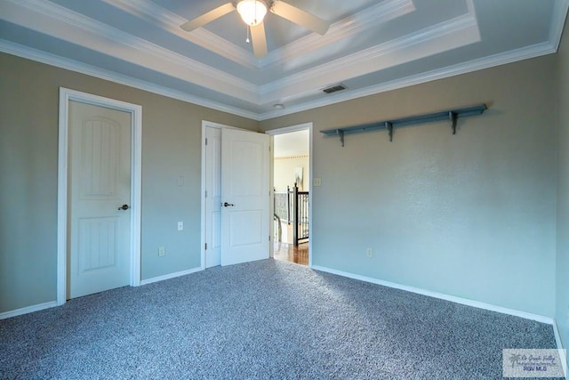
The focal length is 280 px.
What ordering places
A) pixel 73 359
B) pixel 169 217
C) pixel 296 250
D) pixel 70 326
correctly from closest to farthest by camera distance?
1. pixel 73 359
2. pixel 70 326
3. pixel 169 217
4. pixel 296 250

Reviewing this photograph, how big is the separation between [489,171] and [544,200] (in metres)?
0.46

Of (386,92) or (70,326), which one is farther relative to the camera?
(386,92)

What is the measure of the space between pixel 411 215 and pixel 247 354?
220cm

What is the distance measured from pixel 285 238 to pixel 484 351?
4.72 m

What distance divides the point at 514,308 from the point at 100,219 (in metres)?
4.17

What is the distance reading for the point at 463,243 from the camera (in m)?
2.74

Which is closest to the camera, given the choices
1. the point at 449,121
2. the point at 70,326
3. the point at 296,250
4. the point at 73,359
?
the point at 73,359

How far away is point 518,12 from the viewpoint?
201 cm

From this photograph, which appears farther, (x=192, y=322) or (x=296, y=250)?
(x=296, y=250)

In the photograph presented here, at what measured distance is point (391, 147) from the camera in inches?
126

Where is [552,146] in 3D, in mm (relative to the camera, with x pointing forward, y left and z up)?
(2330, -2259, 367)

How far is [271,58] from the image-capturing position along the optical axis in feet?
10.7

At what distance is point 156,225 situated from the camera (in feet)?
11.1

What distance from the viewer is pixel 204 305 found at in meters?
2.67

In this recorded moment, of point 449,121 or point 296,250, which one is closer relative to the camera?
point 449,121

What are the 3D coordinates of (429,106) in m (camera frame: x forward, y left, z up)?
(2.95, -1.55, 0.89)

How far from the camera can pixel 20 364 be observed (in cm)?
176

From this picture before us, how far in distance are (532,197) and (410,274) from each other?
52.7 inches

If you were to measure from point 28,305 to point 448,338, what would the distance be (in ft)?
11.7

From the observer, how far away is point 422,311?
2.55 metres

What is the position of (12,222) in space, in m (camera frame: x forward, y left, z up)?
(2.41, 2.37, -0.29)

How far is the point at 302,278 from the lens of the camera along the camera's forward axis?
138 inches
